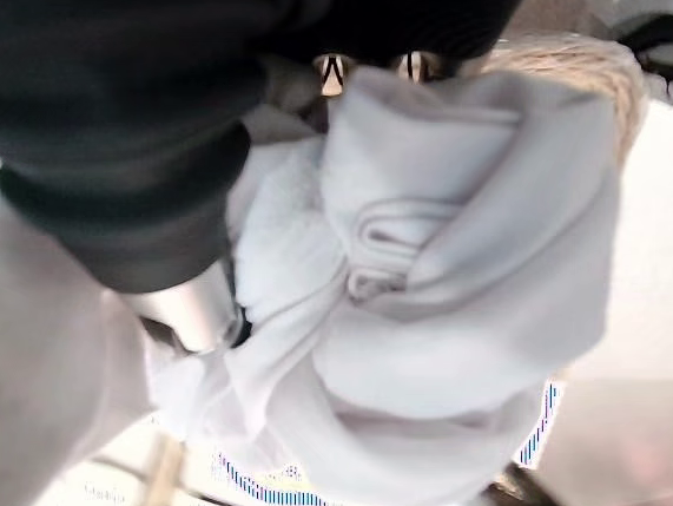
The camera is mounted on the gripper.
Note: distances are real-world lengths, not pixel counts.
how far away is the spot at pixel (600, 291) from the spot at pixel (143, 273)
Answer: 0.092 metres
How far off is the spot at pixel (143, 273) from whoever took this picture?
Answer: 0.074 metres
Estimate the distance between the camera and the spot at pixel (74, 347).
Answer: 0.083 metres
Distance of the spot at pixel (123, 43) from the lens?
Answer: 0.045 metres
